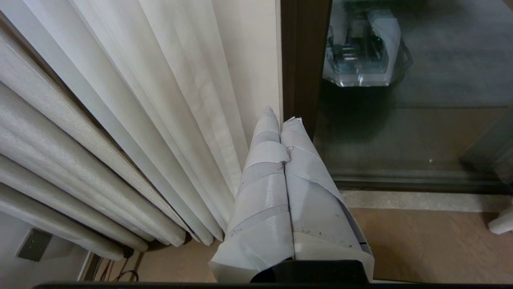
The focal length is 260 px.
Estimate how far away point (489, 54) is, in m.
0.594
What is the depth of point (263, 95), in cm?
59.1
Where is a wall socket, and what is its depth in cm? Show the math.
Location: (34, 244)
Edge pixels: (25, 240), (45, 251)
Size in pixels = √((45 − 25)² + (251 − 240)²) = 23 px
True size ≈ 7.8 cm
Distance from the camera = focal length × true size / size in pixels = 260 × 7.8 / 23 = 88.2 cm
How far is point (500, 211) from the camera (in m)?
0.983
